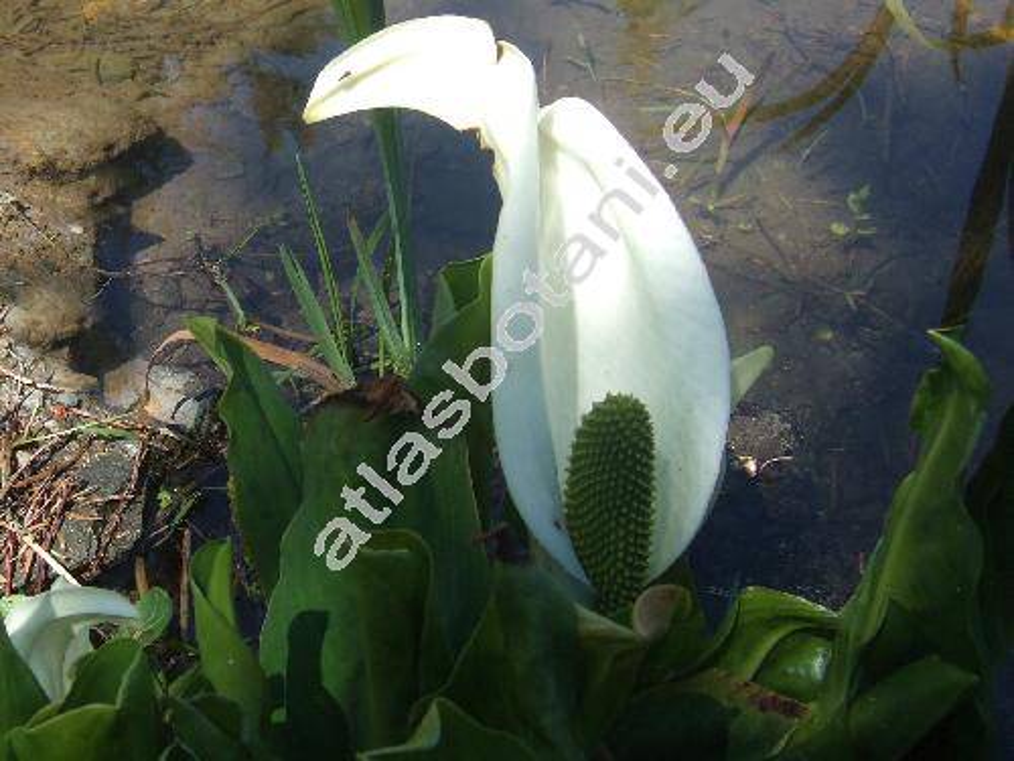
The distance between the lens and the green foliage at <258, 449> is 30 inches.
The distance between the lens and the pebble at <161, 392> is 43 inches.
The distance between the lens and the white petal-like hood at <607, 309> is 30 inches.
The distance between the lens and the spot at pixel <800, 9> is 53 inches.
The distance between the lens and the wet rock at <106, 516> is 41 inches.
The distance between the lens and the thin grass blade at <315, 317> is 41 inches.
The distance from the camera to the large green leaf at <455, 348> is 30 inches.
